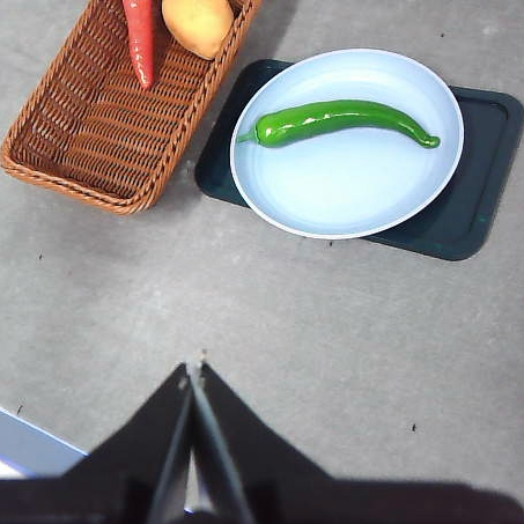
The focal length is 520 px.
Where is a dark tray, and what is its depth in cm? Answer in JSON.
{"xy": [480, 191], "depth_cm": 44.2}
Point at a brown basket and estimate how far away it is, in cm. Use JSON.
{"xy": [91, 150], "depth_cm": 57.3}
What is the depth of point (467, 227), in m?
0.434
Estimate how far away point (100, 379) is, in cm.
48.9
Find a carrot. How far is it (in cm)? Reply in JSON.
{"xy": [142, 46], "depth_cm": 55.7}
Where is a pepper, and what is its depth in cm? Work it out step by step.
Pixel: (338, 119)
Edge pixels: (256, 123), (418, 123)
Apparent size = 418 - 256 = 162 px
True size ~ 14.2 cm
Distance = focal length * true size / apparent size = 520 * 14.2 / 162 = 45.6 cm
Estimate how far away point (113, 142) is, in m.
0.567
